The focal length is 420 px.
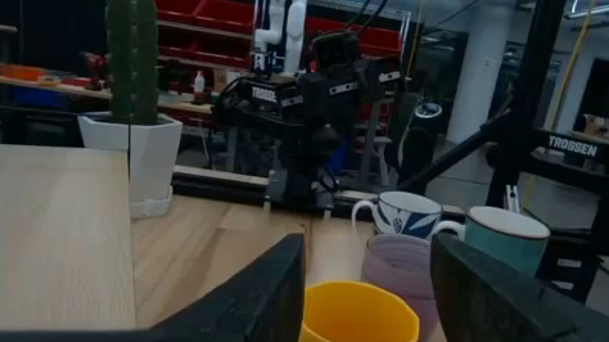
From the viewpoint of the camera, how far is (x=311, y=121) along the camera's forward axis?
27.79 inches

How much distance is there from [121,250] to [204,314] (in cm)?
19.5

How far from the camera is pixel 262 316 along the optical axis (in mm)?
65

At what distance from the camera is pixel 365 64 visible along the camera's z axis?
57.5 centimetres

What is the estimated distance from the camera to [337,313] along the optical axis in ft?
1.040

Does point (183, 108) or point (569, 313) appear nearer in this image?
point (569, 313)

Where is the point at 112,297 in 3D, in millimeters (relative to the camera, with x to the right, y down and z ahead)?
(-87, 58, 194)

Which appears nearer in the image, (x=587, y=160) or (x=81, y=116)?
(x=81, y=116)

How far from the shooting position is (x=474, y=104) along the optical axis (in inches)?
185.19

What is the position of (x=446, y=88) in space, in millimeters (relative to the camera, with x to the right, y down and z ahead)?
(1645, -958, 4720)

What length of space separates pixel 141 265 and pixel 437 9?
484.8 centimetres

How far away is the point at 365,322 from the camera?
1.030 ft

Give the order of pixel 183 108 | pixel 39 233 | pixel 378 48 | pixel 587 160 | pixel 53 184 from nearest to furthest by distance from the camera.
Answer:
pixel 39 233
pixel 53 184
pixel 587 160
pixel 183 108
pixel 378 48

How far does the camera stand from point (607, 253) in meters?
0.715

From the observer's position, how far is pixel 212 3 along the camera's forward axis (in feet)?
12.348

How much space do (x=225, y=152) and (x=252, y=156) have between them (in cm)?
28.1

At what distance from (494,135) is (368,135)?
1.959 metres

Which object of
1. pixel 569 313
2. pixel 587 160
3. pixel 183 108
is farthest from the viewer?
pixel 183 108

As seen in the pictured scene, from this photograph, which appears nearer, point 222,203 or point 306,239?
point 306,239

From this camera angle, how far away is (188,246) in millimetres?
570

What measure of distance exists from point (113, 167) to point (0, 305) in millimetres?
216

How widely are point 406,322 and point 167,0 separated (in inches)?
158.31

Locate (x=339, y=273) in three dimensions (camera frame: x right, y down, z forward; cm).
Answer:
(4.8, 13.6, 54.7)
